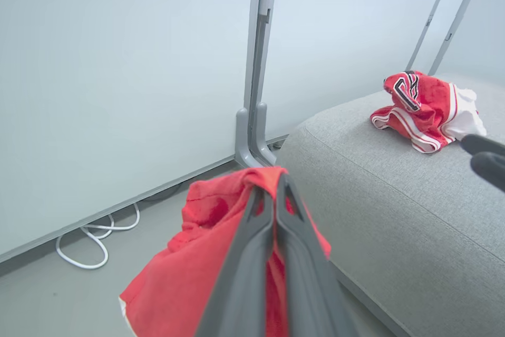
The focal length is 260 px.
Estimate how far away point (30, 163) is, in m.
0.453
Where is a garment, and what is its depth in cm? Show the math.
Position in the image: (431, 114)
Edge pixels: (419, 151), (443, 81)
Size in pixels = sqrt((443 - 419)^2 + (151 - 81)^2) = 74 px
True size: about 12.8 cm
Distance from the camera = focal length * true size / size in pixels = 260 * 12.8 / 74 = 45.0 cm
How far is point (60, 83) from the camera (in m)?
0.426
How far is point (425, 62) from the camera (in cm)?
147.0
